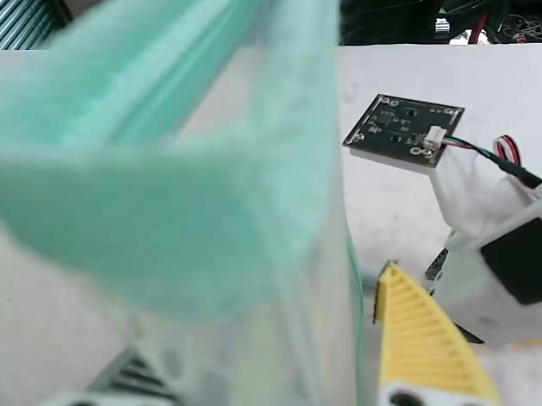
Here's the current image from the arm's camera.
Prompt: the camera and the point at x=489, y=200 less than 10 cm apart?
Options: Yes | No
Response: No

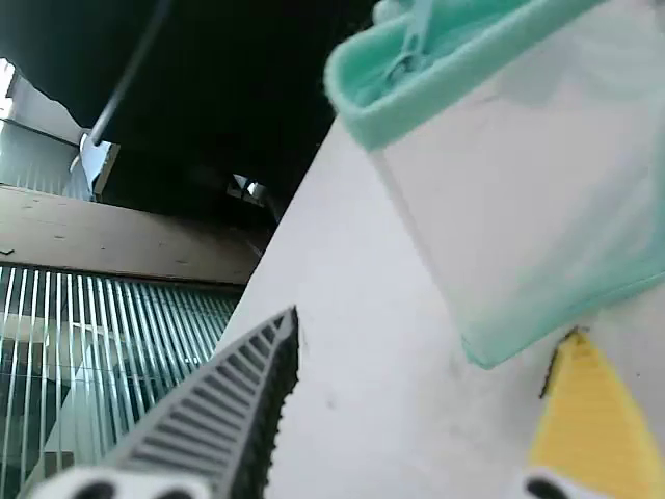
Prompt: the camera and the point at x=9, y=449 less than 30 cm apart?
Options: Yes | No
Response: No

